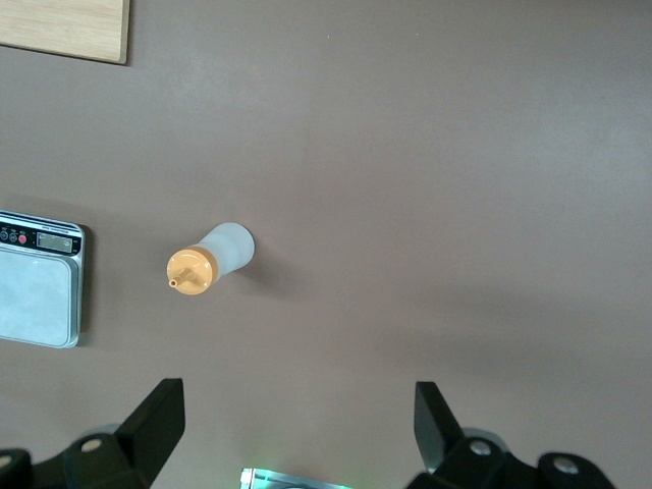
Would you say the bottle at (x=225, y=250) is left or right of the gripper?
The answer is left.
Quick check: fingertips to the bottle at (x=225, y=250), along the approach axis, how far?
0.332 meters.
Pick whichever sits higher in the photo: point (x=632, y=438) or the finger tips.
The finger tips are higher in the photo.
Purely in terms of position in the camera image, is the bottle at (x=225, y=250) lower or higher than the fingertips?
In the camera image, the bottle at (x=225, y=250) appears higher than the fingertips.
